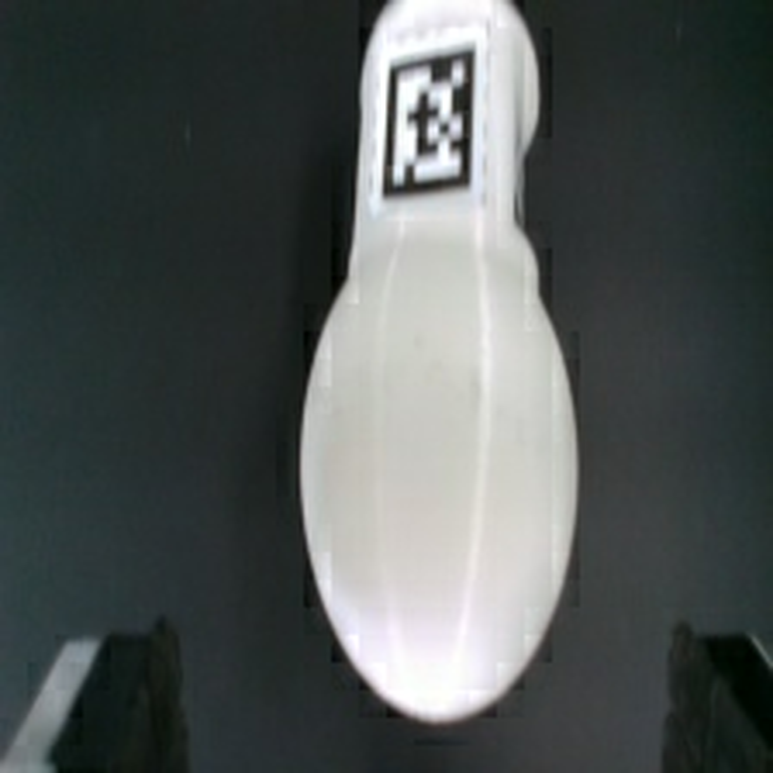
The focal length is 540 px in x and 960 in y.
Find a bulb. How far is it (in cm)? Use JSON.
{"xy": [439, 450], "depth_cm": 10.2}
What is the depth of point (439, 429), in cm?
10.2
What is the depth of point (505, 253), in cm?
10.9
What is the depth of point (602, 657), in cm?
14.9
